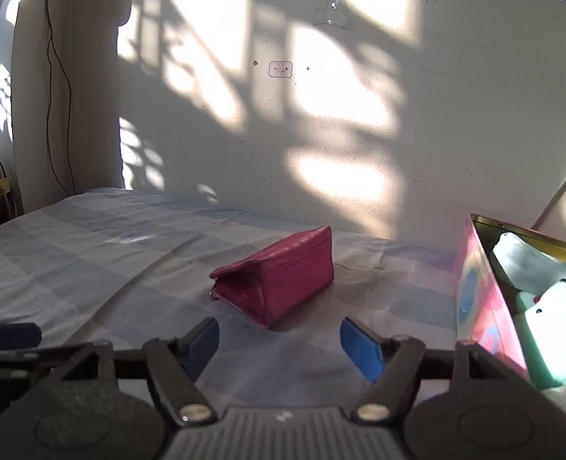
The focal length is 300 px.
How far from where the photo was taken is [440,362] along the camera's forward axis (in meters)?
0.07

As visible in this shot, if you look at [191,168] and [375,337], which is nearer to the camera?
[375,337]

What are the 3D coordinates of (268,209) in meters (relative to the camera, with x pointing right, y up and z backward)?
(-0.022, 0.031, -0.452)

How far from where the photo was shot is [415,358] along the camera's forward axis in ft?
0.25

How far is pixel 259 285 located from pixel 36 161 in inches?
26.63

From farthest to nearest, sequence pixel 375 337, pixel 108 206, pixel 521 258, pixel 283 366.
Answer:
pixel 108 206, pixel 521 258, pixel 283 366, pixel 375 337

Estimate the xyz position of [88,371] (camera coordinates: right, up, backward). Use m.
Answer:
(-0.058, -0.040, -0.067)

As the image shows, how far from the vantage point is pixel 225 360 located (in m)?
0.18

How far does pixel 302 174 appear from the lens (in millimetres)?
414

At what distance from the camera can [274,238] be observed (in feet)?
1.17

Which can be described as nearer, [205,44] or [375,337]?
[375,337]

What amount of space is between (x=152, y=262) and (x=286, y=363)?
0.590 ft

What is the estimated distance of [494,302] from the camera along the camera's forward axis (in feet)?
0.46

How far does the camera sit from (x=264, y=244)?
1.115ft

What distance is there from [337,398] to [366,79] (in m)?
0.35

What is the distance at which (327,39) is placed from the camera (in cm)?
33.1

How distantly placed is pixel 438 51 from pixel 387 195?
0.681 feet

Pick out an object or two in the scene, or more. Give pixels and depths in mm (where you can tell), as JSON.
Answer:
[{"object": "pink box", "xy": [478, 299], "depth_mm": 173}, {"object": "white plush toy", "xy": [554, 331]}, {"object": "magenta wallet", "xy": [276, 277], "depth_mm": 205}, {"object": "blue checked bedsheet", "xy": [87, 250], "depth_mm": 302}]
